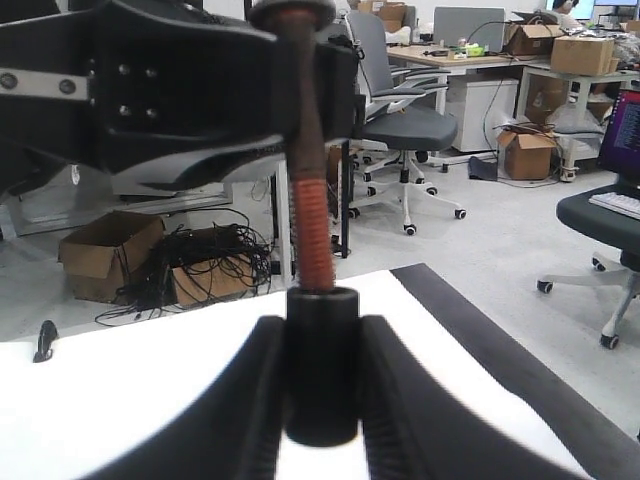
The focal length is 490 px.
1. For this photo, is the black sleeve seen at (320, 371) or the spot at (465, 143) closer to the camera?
black sleeve seen at (320, 371)
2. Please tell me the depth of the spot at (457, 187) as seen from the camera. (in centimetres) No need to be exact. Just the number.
318
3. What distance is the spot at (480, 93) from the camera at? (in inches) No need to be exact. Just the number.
138
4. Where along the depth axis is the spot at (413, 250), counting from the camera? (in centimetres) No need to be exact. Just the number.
240
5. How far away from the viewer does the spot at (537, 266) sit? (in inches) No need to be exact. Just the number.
89
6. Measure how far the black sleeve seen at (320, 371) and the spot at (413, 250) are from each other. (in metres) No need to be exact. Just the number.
2.34
